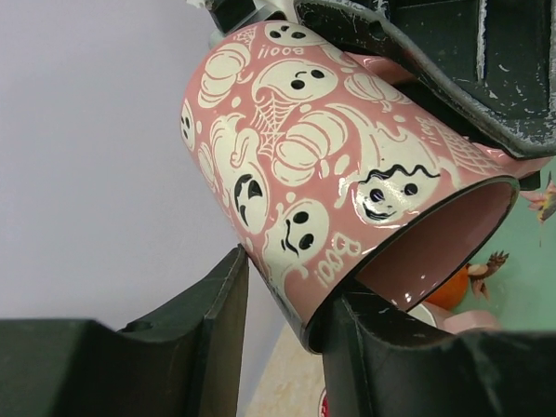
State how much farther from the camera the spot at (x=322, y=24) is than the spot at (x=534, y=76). about 3.4 centimetres
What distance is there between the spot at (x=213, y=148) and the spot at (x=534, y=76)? about 11.6 centimetres
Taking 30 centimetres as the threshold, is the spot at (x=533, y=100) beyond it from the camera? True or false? false
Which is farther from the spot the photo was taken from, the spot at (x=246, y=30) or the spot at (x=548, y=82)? the spot at (x=246, y=30)
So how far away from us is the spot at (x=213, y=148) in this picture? about 13.5 centimetres
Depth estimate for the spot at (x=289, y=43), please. about 13.7 centimetres
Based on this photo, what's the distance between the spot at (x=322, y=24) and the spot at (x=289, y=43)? about 3.3 centimetres
